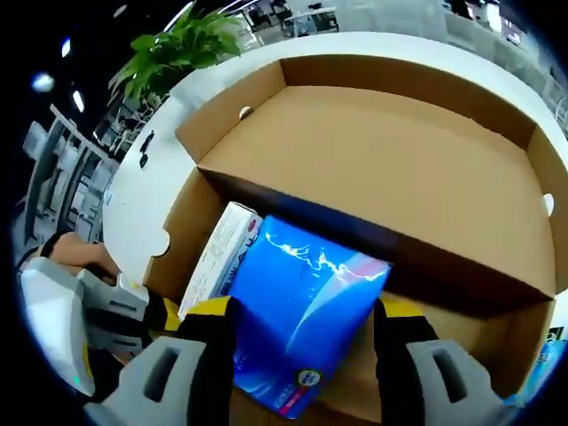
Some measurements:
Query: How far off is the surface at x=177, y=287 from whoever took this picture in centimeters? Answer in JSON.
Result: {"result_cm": 14.0}
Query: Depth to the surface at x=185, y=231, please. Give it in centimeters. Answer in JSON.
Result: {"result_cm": 14.4}
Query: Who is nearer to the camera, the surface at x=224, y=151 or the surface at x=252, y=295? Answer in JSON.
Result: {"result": "surface at x=252, y=295"}
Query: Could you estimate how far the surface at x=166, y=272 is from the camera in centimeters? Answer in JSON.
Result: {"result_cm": 13.1}
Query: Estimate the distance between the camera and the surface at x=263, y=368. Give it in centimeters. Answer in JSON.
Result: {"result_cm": 8.5}
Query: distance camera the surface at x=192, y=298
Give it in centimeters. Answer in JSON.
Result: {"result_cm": 12.3}
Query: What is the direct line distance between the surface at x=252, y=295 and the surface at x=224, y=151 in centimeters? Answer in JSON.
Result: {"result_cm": 11.3}
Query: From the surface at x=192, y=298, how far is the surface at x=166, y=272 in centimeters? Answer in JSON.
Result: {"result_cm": 3.6}
